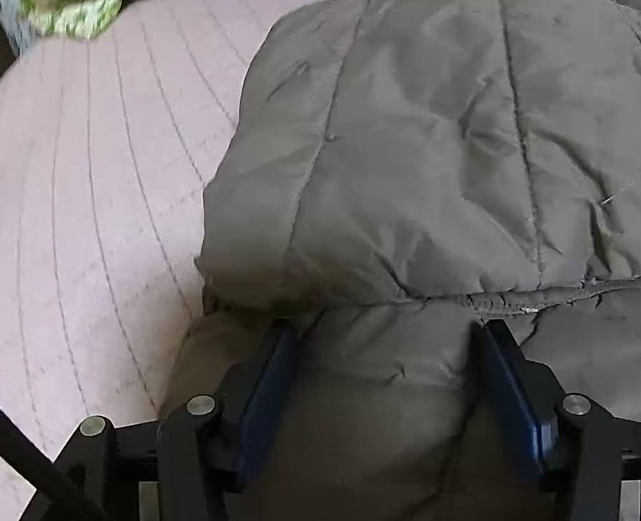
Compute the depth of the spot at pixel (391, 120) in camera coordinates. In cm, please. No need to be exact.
I'd say 13cm.
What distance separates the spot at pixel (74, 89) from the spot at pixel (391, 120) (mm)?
~346mm
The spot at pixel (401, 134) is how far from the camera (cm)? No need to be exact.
That's 12cm.
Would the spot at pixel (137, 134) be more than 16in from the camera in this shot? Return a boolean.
false
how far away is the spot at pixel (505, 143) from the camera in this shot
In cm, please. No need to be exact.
About 11cm.
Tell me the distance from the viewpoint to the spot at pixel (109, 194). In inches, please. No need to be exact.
It's 9in away.
